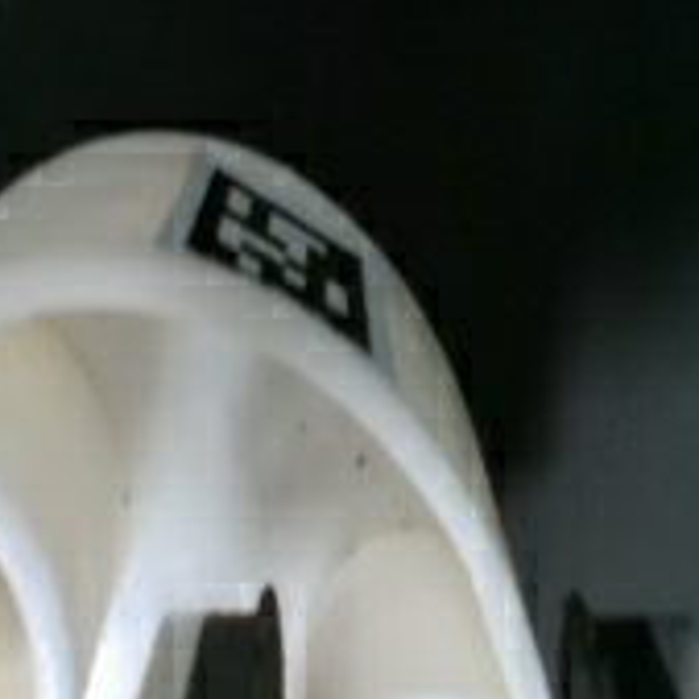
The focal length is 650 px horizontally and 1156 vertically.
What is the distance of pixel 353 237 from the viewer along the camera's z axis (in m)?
0.08

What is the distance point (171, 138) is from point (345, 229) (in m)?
0.02

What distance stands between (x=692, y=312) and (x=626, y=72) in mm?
23

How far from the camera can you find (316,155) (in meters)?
0.09

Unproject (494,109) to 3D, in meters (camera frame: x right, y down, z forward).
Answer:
(0.020, -0.018, 0.087)

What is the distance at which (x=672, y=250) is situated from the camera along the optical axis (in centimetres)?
9.1

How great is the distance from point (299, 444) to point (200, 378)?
0.046 feet

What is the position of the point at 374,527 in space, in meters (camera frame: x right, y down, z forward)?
(0.003, 0.014, 0.088)

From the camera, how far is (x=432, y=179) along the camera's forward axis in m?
0.09

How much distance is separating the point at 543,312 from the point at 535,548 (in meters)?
0.02

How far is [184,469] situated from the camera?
3.55 inches

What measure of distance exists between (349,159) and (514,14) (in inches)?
0.96

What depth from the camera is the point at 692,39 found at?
0.279 ft

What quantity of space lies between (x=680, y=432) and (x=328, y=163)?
0.189ft

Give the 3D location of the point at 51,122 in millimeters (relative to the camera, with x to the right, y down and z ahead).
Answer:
(-39, -17, 88)

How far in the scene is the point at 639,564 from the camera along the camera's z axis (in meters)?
0.10

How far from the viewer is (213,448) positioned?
0.294 ft

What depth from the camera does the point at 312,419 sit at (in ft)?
0.29
